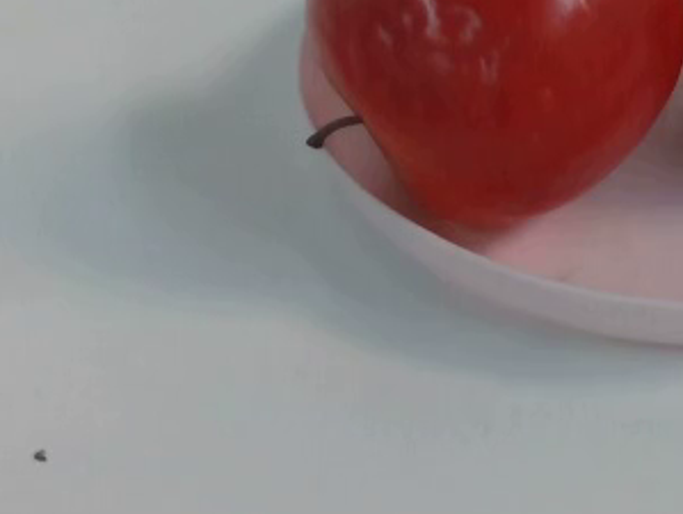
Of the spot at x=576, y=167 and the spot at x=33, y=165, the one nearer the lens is the spot at x=576, y=167.
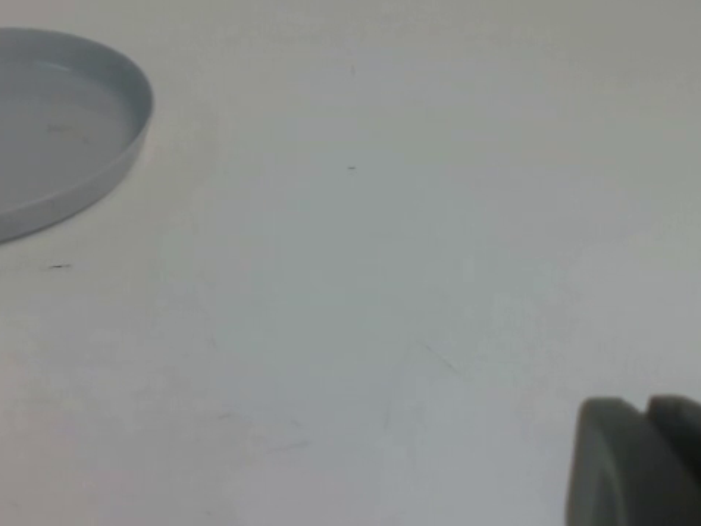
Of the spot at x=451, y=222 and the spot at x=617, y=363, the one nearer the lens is the spot at x=617, y=363.
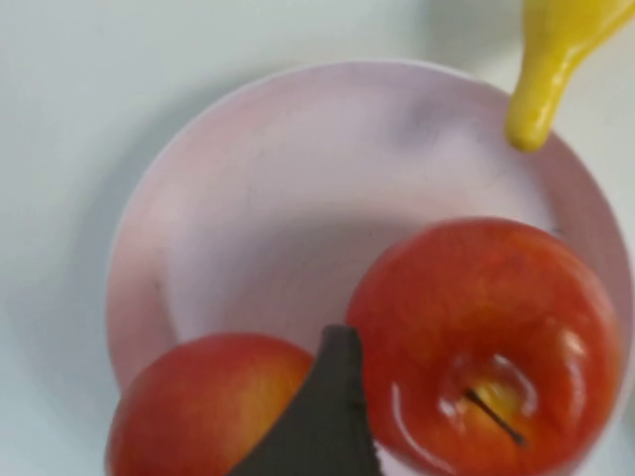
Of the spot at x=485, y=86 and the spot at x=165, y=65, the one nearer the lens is the spot at x=485, y=86.
